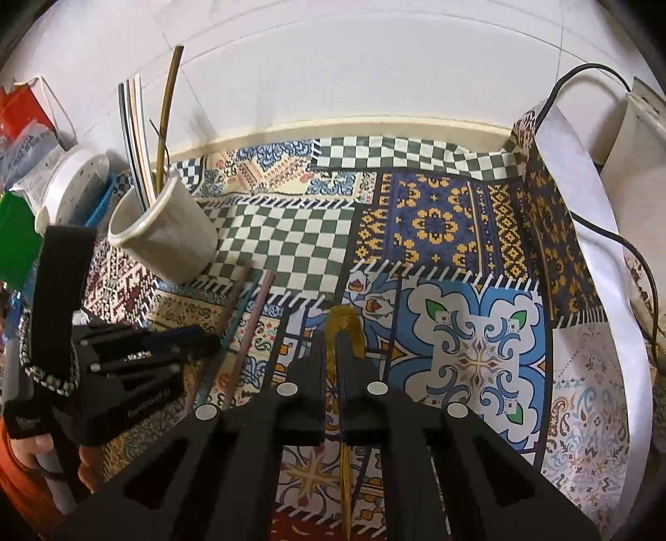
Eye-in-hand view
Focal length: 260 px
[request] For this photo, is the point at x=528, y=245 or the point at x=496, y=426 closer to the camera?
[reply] Going with the point at x=496, y=426.
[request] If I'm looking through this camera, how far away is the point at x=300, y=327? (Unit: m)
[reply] Around 0.193 meters.
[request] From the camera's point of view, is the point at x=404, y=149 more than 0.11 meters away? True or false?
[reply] True.
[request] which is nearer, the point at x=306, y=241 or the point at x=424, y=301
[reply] Closer: the point at x=424, y=301
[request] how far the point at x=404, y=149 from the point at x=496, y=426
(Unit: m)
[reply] Best guess: 0.281 meters.
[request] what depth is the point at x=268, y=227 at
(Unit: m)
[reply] 0.246 meters from the camera.
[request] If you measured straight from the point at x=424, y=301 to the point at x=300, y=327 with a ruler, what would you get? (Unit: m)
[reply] It's about 0.096 meters.
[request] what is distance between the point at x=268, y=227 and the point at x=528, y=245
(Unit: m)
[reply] Best guess: 0.254 meters.
